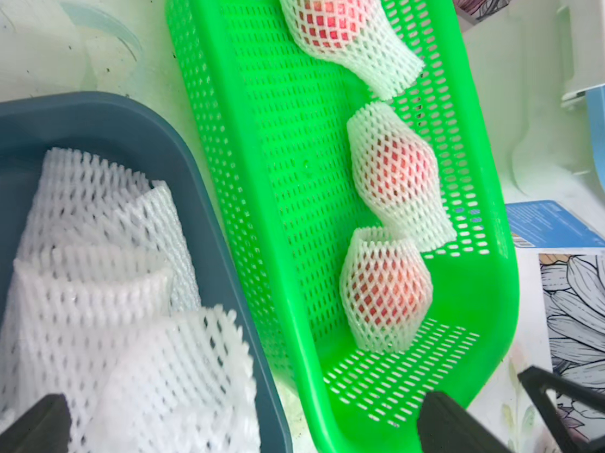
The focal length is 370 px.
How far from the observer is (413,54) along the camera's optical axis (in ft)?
1.113

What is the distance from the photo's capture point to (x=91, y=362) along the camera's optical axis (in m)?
0.131

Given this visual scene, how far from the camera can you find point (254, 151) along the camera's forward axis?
185 millimetres

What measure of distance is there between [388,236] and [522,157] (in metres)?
0.144

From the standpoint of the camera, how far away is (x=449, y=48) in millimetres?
344

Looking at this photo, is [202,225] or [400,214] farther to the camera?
[400,214]

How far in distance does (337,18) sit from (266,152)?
0.117m

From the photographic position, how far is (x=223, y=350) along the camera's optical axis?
0.146m

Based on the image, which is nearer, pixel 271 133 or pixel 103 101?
pixel 103 101

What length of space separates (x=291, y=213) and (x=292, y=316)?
0.140 meters

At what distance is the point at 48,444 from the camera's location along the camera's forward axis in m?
0.080

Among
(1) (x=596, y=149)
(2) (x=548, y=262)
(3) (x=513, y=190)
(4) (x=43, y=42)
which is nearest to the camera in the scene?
(4) (x=43, y=42)

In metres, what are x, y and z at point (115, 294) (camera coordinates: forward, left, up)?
(0.129, 0.070, -0.024)

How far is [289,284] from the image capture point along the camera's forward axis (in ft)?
0.634

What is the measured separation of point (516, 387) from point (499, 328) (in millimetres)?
292

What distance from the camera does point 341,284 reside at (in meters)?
0.332

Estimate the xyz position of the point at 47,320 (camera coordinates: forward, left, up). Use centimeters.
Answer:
(12.3, 9.3, -3.2)

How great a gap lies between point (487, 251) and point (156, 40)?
33.3 centimetres

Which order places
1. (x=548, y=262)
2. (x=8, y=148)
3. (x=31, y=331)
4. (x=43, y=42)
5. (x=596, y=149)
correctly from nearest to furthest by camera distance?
(x=31, y=331)
(x=8, y=148)
(x=43, y=42)
(x=596, y=149)
(x=548, y=262)

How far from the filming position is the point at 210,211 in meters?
0.198

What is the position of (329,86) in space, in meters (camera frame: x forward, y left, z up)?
(0.372, -0.025, 0.133)

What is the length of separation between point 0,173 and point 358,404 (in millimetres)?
268
